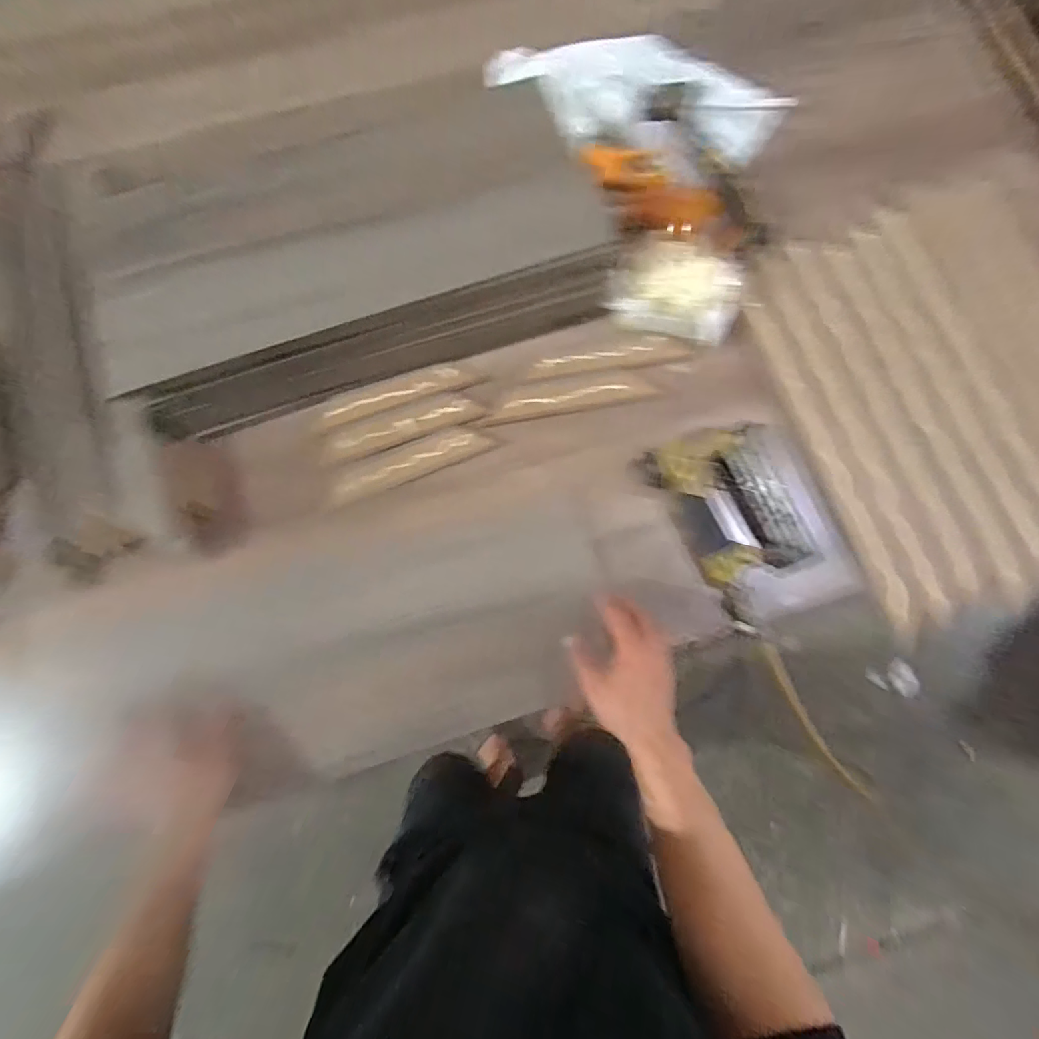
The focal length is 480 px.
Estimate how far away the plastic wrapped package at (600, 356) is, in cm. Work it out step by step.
Edge pixels: (526, 374), (694, 349)
Actual size ~ 21.7 cm
Size in pixels = sqrt((694 - 526)**2 + (374 - 349)**2) = 170 px
Depth = focal length * actual size / size in pixels = 480 * 21.7 / 170 = 61.3 cm
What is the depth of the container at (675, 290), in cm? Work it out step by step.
Edge pixels: (610, 273), (741, 302)
Actual size ~ 17.0 cm
Size in pixels = sqrt((741 - 610)**2 + (302 - 273)**2) = 134 px
Depth = focal length * actual size / size in pixels = 480 * 17.0 / 134 = 60.9 cm
